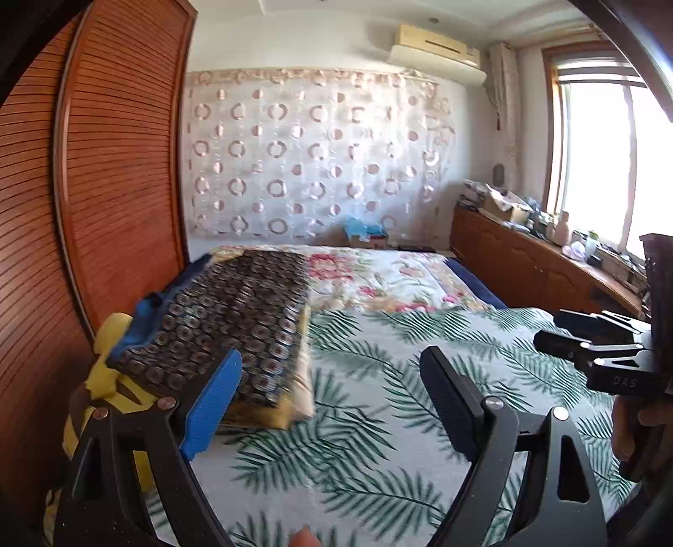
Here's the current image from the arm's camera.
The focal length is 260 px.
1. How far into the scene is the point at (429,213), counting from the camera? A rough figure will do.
~2.0 m
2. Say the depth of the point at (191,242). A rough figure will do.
~2.0 m
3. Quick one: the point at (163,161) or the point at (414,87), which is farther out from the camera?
the point at (414,87)
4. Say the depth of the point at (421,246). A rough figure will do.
~2.1 m
